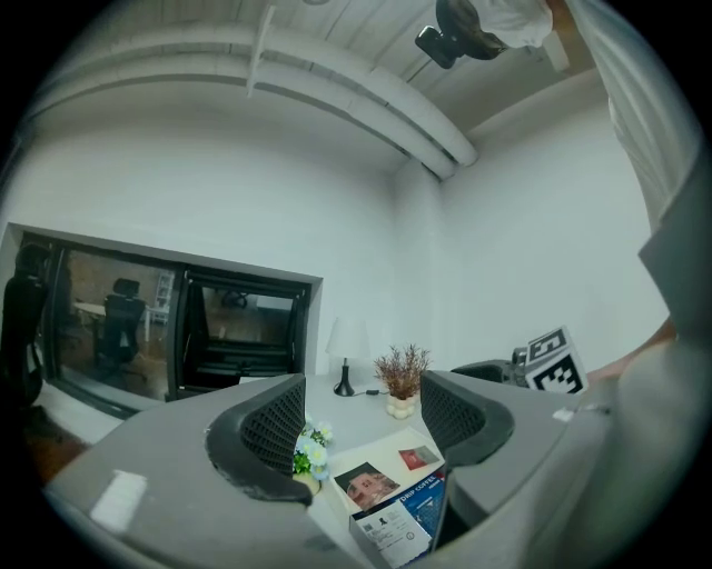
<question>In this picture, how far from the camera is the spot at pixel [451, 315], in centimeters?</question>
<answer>106</answer>
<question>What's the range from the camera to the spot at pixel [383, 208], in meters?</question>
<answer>1.38</answer>
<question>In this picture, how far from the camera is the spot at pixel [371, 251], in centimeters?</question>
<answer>125</answer>
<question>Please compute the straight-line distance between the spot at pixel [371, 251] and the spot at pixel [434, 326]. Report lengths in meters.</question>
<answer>0.69</answer>
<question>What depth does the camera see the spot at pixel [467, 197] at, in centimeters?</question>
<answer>104</answer>
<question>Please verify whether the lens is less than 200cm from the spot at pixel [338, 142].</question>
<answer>yes</answer>
